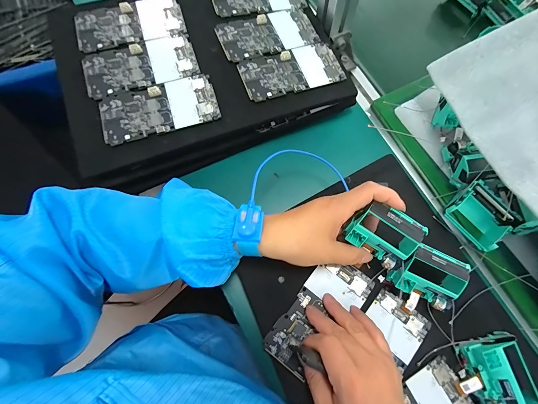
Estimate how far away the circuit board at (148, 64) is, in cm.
34.0
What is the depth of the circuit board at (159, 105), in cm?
32.8
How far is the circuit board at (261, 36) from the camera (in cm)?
37.3
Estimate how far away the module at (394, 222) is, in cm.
28.0
